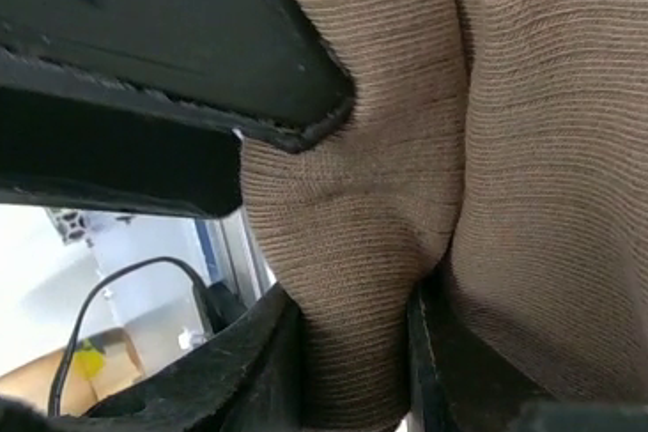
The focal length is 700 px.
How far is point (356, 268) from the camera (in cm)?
11.6
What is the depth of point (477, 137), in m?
0.11
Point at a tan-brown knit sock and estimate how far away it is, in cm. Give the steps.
Location: (354, 215)
Opposite edges: (244, 180), (461, 189)
Apparent size = sqrt((461 - 244)**2 + (189 - 180)**2) = 217 px
True size ~ 3.7 cm
Distance = focal length * true size / apparent size = 700 * 3.7 / 217 = 11.9 cm
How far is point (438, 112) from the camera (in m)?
0.11
